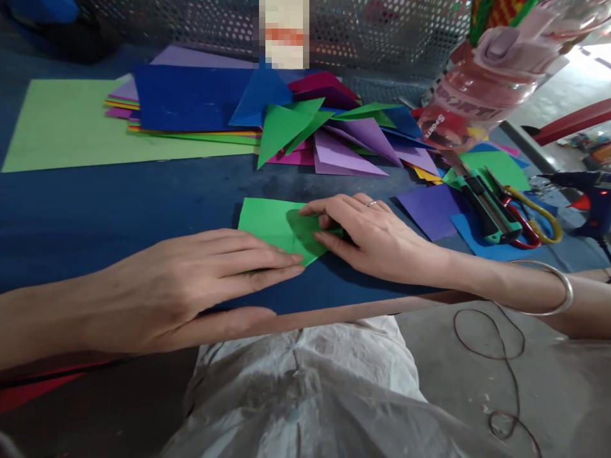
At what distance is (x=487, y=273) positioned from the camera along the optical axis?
0.141m

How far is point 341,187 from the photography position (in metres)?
0.250

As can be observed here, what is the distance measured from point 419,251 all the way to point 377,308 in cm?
8.5

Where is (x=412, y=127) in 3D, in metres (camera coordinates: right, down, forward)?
(0.165, -0.206, 0.284)

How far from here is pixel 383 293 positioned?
186 mm

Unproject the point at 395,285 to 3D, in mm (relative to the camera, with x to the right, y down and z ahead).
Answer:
(90, 75, 188)

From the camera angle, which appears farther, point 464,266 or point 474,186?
point 474,186

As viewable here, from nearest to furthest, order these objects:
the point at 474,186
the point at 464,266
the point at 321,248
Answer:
the point at 464,266, the point at 321,248, the point at 474,186

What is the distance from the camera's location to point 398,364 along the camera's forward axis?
319 mm

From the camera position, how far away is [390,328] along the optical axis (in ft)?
1.411

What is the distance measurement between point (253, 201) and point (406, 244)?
0.158 metres

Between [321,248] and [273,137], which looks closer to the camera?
[321,248]

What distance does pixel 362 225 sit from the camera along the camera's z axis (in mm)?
159

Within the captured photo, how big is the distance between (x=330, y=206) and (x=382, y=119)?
244 mm

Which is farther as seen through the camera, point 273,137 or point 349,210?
point 273,137

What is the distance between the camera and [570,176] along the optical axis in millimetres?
231

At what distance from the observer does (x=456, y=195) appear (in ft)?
0.810

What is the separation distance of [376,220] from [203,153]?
0.768 feet

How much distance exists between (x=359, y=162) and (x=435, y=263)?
190 mm

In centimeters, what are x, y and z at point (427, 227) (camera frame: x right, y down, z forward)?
(14.8, -0.3, 22.2)

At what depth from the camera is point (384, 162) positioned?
0.909 ft

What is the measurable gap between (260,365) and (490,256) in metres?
0.390

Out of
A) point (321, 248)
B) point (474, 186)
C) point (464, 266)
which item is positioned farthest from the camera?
point (474, 186)
